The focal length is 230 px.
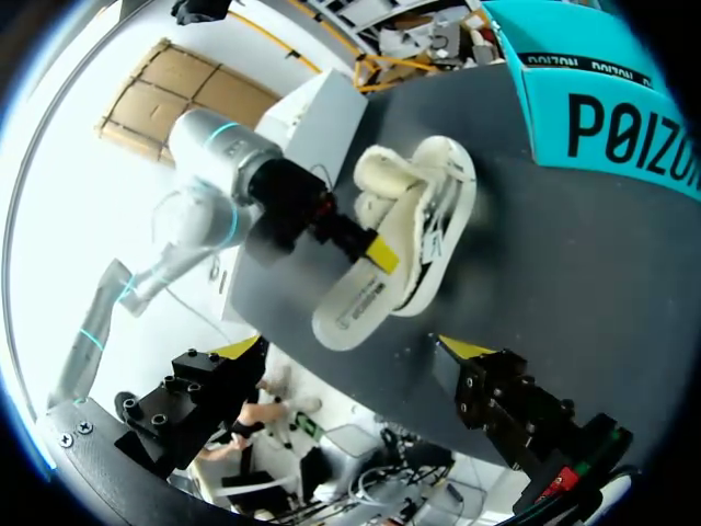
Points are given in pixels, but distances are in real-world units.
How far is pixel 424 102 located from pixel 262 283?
58.6 cm

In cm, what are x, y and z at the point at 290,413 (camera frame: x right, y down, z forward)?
(-43.5, 111.1, 137.2)

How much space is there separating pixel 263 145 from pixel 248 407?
4.567ft

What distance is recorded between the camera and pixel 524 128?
0.772ft

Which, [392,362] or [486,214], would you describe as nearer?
[486,214]

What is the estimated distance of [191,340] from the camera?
1338mm

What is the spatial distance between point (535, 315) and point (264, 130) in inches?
34.45

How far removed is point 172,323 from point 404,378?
1655 mm

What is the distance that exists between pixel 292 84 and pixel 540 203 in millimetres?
2005

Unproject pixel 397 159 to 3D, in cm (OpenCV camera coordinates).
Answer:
(4.5, -9.9, 21.0)

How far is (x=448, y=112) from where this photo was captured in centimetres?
33.8

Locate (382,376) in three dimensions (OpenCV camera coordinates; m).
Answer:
(0.045, 0.163, 0.296)

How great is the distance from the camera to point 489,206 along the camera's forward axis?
261mm

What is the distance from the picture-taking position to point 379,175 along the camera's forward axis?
0.861 ft

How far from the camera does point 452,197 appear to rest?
9.97 inches

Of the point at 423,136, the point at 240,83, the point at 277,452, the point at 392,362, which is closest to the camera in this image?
the point at 392,362

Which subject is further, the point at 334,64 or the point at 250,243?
the point at 334,64

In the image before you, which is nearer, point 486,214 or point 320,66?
point 486,214

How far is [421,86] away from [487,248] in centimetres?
41.3

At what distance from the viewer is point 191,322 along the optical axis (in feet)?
4.380

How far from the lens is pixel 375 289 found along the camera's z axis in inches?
9.77

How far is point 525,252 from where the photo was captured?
0.709 ft

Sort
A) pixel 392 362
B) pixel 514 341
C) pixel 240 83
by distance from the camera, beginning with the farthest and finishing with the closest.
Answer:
pixel 240 83 > pixel 392 362 > pixel 514 341
